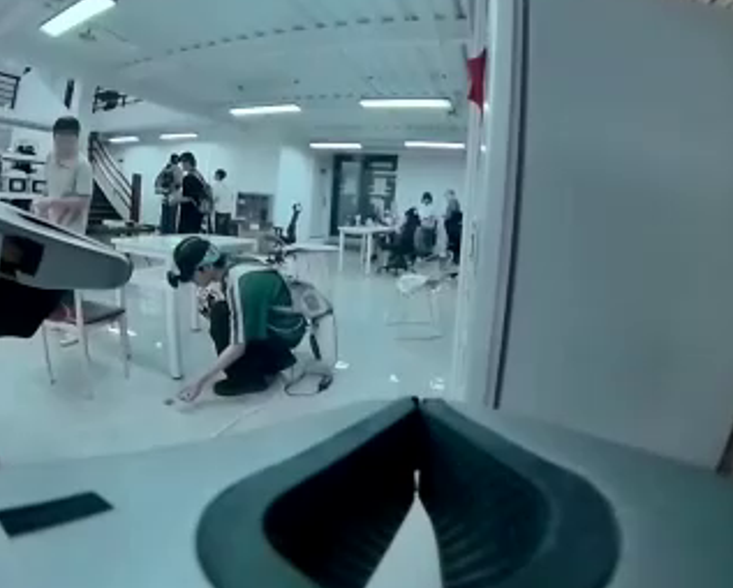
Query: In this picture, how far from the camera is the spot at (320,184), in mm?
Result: 4023 millimetres
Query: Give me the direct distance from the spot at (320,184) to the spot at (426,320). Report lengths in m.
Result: 2.03 metres
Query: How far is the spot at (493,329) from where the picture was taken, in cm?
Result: 54 centimetres
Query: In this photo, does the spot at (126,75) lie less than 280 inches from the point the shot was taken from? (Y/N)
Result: Y
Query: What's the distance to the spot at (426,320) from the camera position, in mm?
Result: 3383 millimetres
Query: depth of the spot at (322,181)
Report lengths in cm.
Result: 402 centimetres
